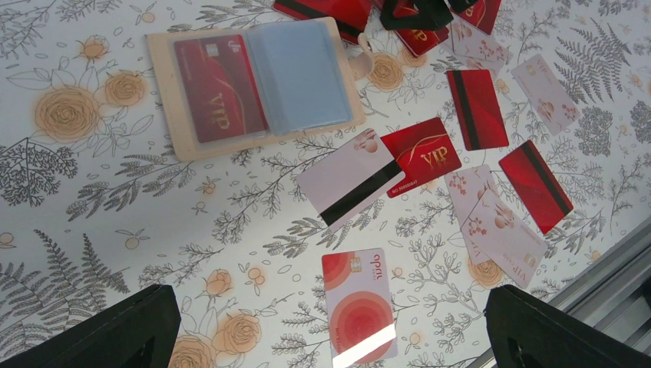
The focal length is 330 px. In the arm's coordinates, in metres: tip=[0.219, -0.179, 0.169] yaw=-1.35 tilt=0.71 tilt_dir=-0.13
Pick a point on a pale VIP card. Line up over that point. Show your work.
Pale VIP card: at (556, 110)
Where the gripper would land: (271, 277)
Gap right in the picture ≈ 0.309 m
Gap up in the picture ≈ 0.170 m
Picture right, in the arm's axes = (cos(yaw), sin(yaw)) = (cos(-1.35), sin(-1.35)) = (0.219, -0.976)
Picture up, in the arm's axes = (-sin(yaw), cos(yaw)) = (0.976, 0.219)
Move = gap right * picture right + gap up * picture up = 0.309 * (0.219, -0.976) + 0.170 * (0.976, 0.219) = (0.234, -0.264) m
New position = tip + move = (0.219, -0.179) + (0.234, -0.264) = (0.453, -0.443) m
Length of the move = sqrt(0.234^2 + (-0.264)^2) = 0.353 m
Lined up before the move (within 0.02 m)? 0.353 >= 0.02, so no
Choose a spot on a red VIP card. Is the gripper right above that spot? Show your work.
Red VIP card: at (527, 172)
Where the gripper would land: (271, 277)
Gap right in the picture ≈ 0.256 m
Gap up in the picture ≈ 0.096 m
Picture right, in the arm's axes = (cos(yaw), sin(yaw)) = (cos(-1.35), sin(-1.35)) = (0.219, -0.976)
Picture up, in the arm's axes = (-sin(yaw), cos(yaw)) = (0.976, 0.219)
Move = gap right * picture right + gap up * picture up = 0.256 * (0.219, -0.976) + 0.096 * (0.976, 0.219) = (0.150, -0.229) m
New position = tip + move = (0.219, -0.179) + (0.150, -0.229) = (0.369, -0.408) m
Length of the move = sqrt(0.150^2 + (-0.229)^2) = 0.274 m
Lined up (within 0.02 m)? 0.274 >= 0.02, so no
